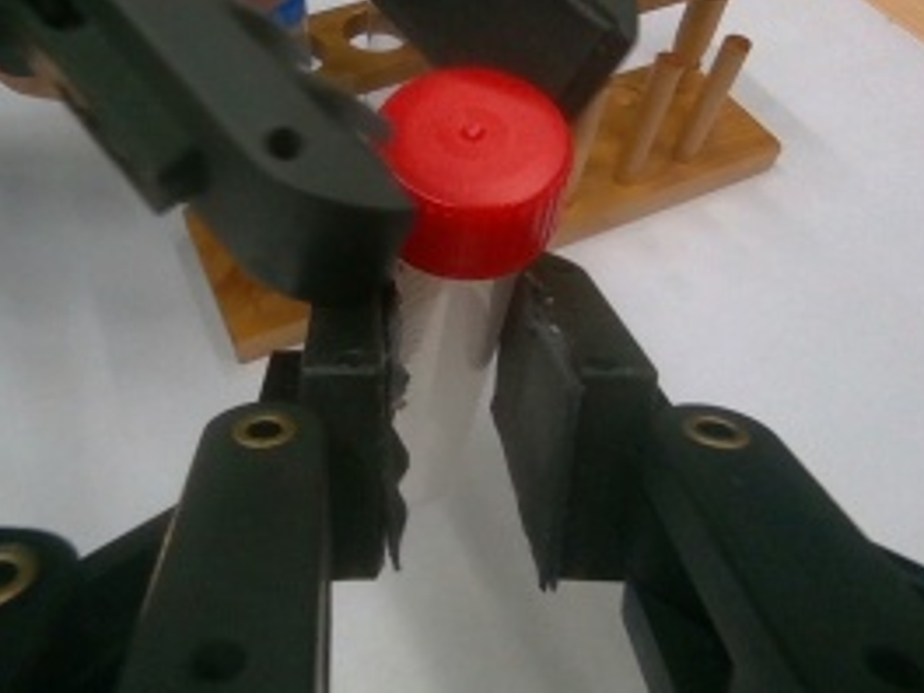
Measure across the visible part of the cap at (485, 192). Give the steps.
Physical size ≈ 2.0 cm
Opposite edges: (468, 69), (498, 277)
Size in pixels = √((498 − 468)² + (277 − 69)²) = 210 px
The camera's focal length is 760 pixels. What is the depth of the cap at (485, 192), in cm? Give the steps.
Distance from the camera = focal length × physical size / size in pixels = 760 × 2.0 / 210 = 7.2 cm
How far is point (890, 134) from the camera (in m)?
0.34
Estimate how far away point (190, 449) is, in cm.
24.7
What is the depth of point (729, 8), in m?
0.40
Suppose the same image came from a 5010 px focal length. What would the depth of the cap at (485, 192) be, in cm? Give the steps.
Distance from the camera = focal length × physical size / size in pixels = 5010 × 2.0 / 210 = 47.7 cm
